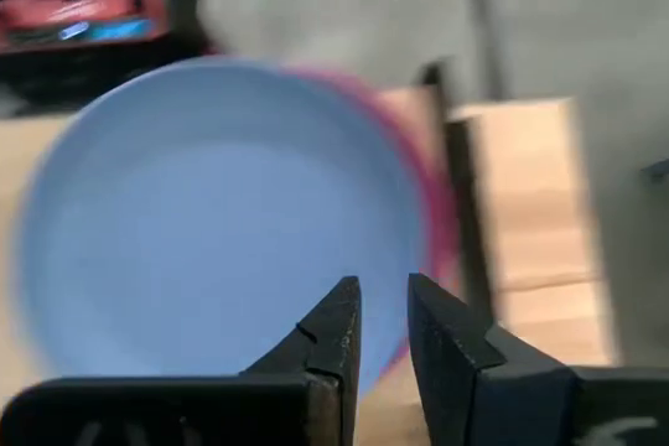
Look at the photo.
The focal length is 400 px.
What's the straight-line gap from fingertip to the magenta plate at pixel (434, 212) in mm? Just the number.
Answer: 136
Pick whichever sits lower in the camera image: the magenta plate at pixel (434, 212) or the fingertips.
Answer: the fingertips
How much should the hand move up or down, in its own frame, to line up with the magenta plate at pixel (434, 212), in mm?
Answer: 21 down
